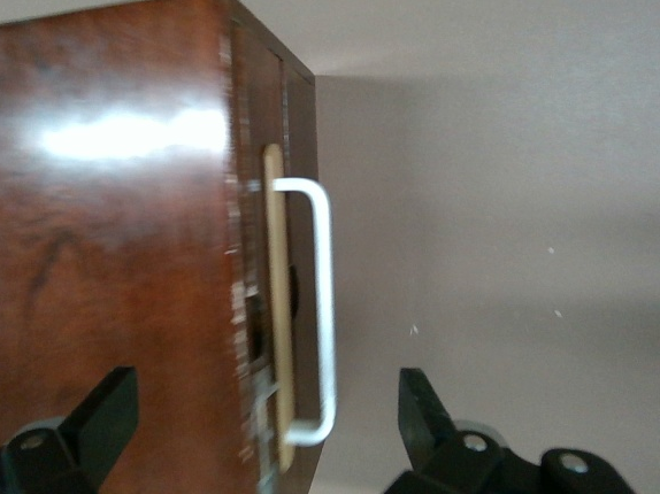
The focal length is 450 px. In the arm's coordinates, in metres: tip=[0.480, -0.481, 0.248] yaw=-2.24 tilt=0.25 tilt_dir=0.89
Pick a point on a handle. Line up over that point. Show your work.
Handle: at (321, 299)
Spot straight below the gripper: (322, 313)
Error right in the image ≈ -0.001 m
Error up in the image ≈ 0.008 m
Image right, in the arm's axes = (cos(yaw), sin(yaw)) = (cos(-2.24), sin(-2.24)) = (-0.620, -0.784)
Image up, in the arm's axes = (-sin(yaw), cos(yaw)) = (0.784, -0.620)
Move = error right × image right + error up × image up = -0.001 × (-0.620, -0.784) + 0.008 × (0.784, -0.620) = (0.007, -0.004) m
Target = tip + move = (0.480, -0.481) + (0.007, -0.004) = (0.487, -0.485) m
Length of the move = √(0.007² + (-0.004)²) = 0.008 m
Already lined up (within 0.02 m)? 0.008 < 0.02, so yes
